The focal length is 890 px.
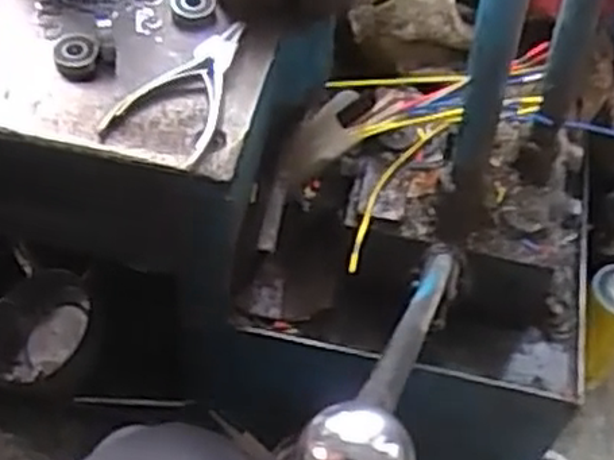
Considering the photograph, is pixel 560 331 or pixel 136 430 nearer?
pixel 136 430

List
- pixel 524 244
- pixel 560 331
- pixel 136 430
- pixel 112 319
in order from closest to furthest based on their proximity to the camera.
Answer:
pixel 136 430
pixel 524 244
pixel 560 331
pixel 112 319

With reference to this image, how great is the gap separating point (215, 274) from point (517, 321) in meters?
0.25

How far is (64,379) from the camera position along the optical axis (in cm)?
88.6

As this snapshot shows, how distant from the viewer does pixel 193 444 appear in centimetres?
41.2

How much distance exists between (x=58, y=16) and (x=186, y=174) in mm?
171

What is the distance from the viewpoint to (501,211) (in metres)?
0.67

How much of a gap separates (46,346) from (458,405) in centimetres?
43.9

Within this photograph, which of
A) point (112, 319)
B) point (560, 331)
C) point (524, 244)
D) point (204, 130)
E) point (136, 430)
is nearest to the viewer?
point (136, 430)

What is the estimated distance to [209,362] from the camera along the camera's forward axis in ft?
2.49

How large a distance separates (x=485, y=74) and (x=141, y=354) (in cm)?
46.4

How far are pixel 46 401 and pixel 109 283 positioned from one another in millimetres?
133

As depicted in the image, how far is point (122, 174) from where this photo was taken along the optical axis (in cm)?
58.9

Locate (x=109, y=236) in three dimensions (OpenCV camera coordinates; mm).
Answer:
(-143, 5, 645)

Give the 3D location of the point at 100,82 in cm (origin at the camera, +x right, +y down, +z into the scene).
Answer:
(-14.1, -10.0, 60.8)

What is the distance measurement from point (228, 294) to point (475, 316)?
20.2 centimetres

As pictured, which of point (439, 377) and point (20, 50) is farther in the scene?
point (439, 377)

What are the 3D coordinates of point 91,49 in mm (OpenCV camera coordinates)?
(-148, -124, 611)

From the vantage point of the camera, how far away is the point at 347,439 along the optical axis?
0.728 feet

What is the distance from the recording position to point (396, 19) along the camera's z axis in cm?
76.5

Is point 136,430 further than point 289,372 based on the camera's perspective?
No

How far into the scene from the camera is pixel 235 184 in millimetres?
587

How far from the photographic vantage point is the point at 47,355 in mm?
916
